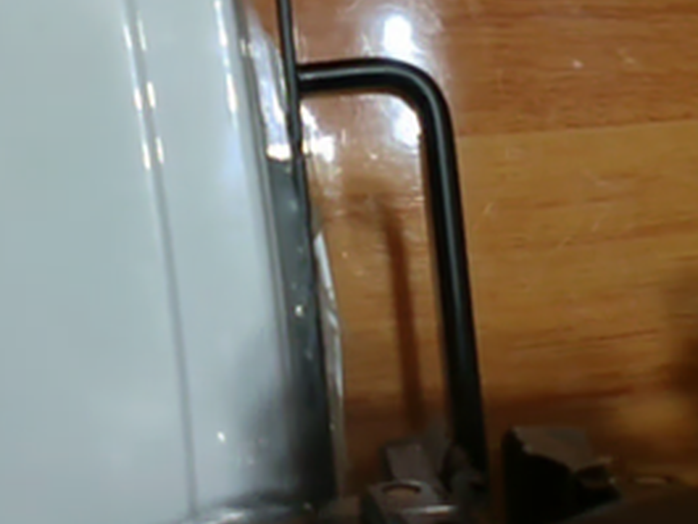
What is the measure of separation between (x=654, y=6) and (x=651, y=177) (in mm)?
54

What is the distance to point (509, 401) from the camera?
38.1 cm

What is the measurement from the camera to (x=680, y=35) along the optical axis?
0.377 metres

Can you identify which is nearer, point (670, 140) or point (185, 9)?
point (185, 9)

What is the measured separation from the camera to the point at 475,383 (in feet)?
0.700

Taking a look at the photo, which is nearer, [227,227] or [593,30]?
[227,227]

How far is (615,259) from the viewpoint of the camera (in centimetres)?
37.9

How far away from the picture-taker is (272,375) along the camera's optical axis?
183 millimetres

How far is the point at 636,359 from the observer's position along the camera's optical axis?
1.247ft

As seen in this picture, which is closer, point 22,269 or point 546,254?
point 22,269

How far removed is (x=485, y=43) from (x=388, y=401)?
0.386ft

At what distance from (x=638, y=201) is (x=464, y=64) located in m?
0.069

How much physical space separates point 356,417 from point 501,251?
70 millimetres

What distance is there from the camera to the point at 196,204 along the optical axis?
7.14 inches

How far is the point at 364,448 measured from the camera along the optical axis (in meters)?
0.383

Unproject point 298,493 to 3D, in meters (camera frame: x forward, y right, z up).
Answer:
(0.183, -0.008, -0.035)

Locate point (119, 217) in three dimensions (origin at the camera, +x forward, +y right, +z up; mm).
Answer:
(180, -35, 7)

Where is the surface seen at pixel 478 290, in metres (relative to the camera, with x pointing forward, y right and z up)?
(0.380, 0.041, -0.009)

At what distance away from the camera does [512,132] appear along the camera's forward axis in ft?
1.242

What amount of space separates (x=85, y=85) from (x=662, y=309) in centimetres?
24.6

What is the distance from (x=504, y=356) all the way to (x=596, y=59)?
0.321 ft
